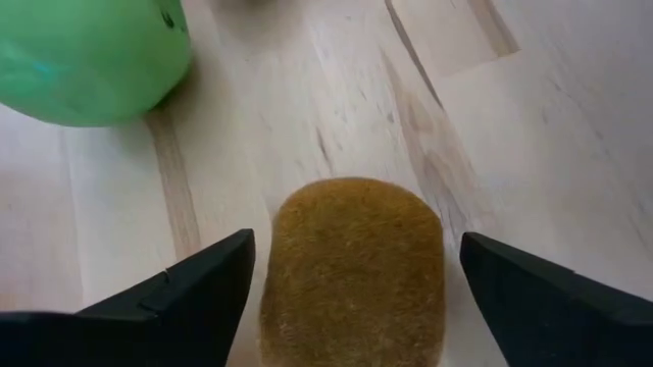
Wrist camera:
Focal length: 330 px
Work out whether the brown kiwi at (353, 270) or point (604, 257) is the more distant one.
point (604, 257)
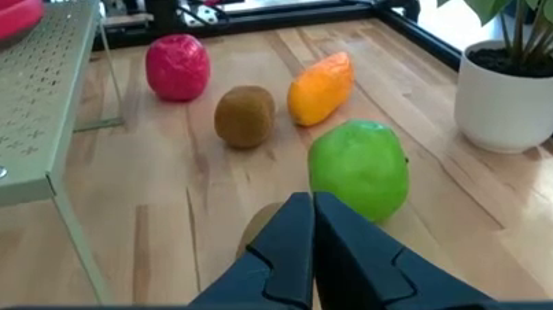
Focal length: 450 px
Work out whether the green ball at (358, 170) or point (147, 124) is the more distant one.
point (147, 124)
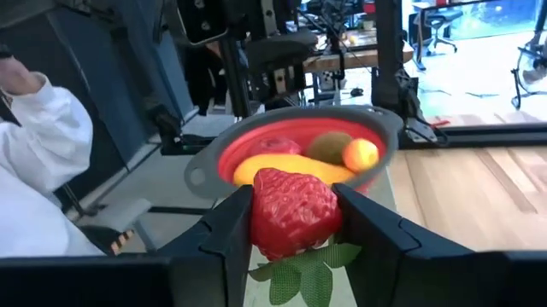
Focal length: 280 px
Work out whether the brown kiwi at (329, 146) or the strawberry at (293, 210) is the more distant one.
brown kiwi
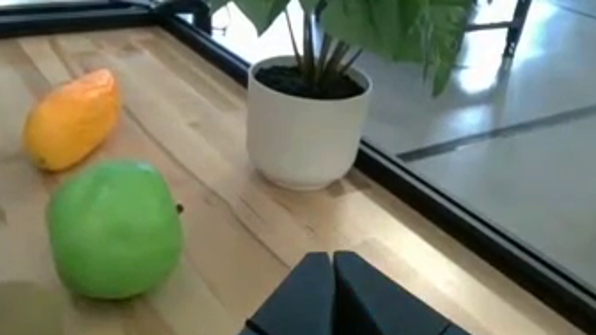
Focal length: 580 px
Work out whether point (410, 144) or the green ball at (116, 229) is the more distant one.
point (410, 144)
